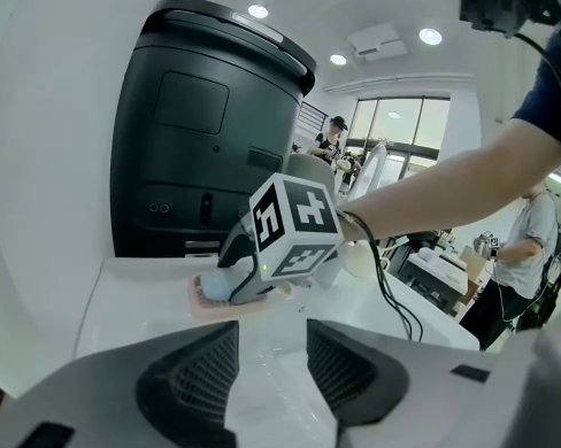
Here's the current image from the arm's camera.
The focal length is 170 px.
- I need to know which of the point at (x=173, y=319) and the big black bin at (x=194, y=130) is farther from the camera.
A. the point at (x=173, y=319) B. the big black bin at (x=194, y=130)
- B
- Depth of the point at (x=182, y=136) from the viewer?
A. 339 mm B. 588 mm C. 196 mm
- A
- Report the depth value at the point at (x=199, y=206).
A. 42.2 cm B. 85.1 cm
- A
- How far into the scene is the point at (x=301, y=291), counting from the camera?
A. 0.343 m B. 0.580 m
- A
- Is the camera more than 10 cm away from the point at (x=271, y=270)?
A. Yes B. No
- A
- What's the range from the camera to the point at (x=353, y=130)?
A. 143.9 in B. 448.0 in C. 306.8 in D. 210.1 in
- D
